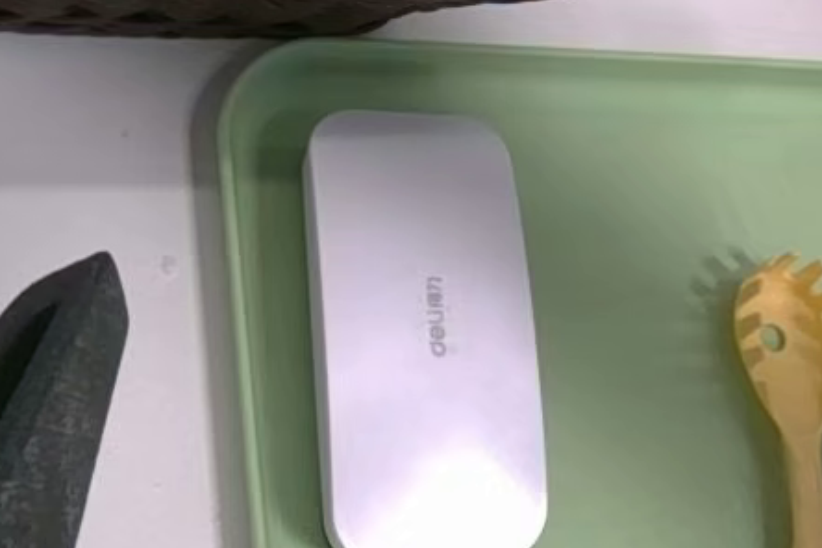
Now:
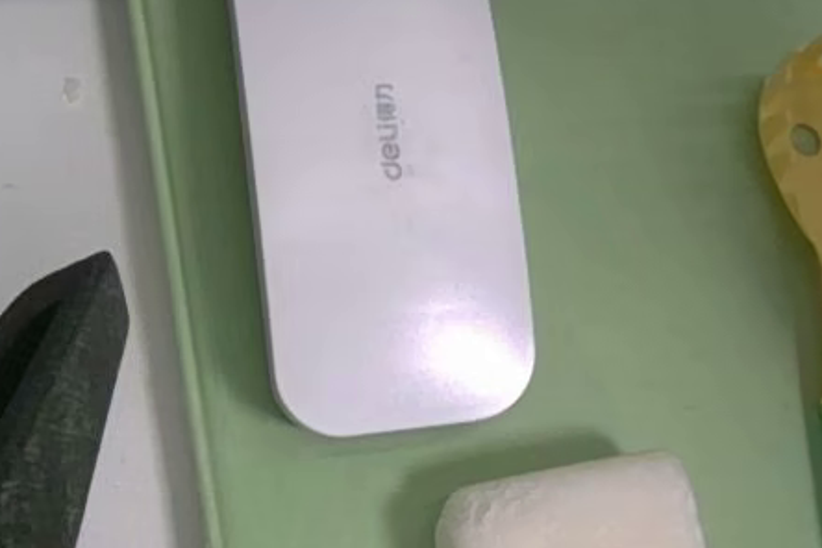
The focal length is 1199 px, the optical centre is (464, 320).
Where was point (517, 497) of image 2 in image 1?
out of view
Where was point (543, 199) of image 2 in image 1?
[553, 377]
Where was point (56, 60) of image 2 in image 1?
[158, 240]
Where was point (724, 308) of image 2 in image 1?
[702, 478]
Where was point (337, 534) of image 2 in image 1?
out of view
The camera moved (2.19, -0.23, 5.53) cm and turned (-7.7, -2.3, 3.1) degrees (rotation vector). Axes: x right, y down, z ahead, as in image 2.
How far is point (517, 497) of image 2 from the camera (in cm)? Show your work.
Match in image 1: out of view, so can't triangulate
Estimated depth: about 27.1 cm
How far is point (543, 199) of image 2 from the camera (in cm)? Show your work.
Match in image 1: (553, 377)
Lens distortion: small
Corrected for the turn = (553, 377) rotated by (7.7, 2.3, -3.1) degrees = (601, 209)
Parallax in x = 601 - 543 = 58 px
Pixels from centre = 601 - 464 = 137 px
Depth = (focal length * move right - pixels from centre * move ahead) / parallax = (1199 * 2.19 - 137 * 5.53) / 58 = (2625.81 - 757.61) / 58 = 1868.2 / 58 = 32.2 cm
